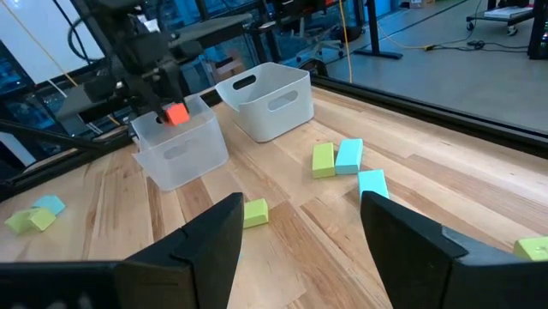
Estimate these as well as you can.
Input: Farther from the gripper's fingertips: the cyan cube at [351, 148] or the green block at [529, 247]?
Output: The cyan cube
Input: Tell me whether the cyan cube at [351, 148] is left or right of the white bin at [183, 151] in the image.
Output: Right
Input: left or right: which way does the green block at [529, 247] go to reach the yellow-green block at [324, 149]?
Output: Left
